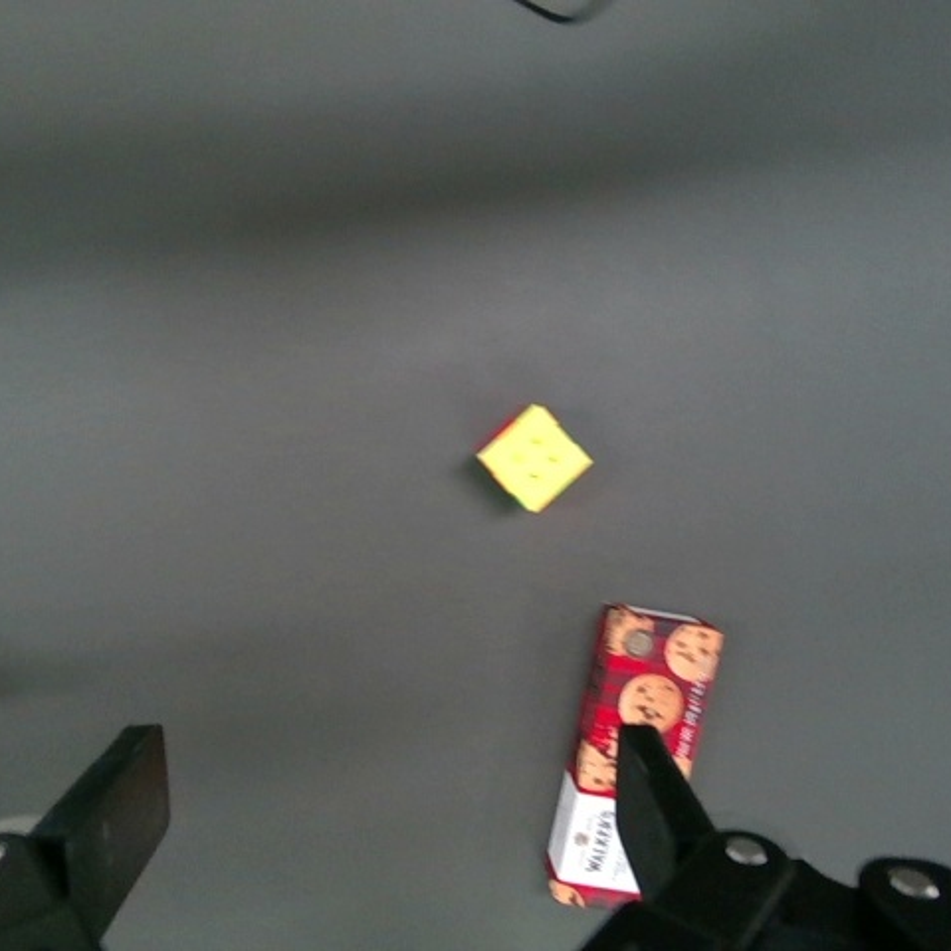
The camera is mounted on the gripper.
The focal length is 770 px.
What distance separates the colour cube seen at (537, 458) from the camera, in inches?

about 21.7 in

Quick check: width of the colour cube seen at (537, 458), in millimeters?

about 61 mm

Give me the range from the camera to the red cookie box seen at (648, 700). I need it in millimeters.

about 589 mm

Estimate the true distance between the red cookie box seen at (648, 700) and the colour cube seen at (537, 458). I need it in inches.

about 8.3 in

